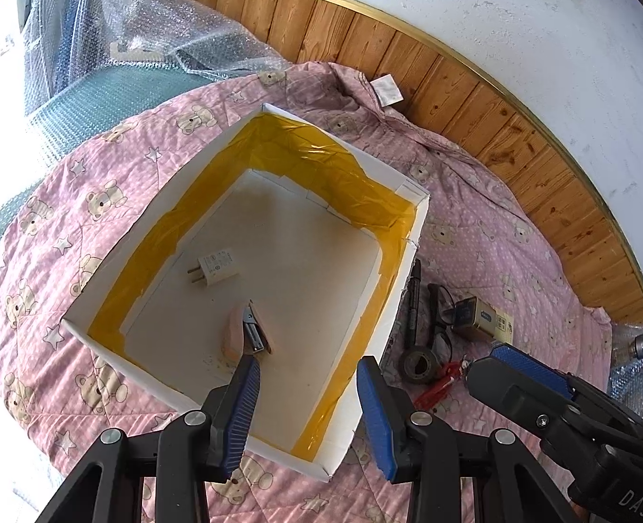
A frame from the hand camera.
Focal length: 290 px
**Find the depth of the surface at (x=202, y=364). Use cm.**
I'd say 26.5 cm.

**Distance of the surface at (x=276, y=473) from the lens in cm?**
That's 23.5 cm.

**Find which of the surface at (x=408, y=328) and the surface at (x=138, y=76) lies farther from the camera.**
Probably the surface at (x=138, y=76).

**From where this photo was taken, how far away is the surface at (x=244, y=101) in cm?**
Depth: 43.8 cm.

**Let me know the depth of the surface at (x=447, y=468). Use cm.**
About 5.3 cm.

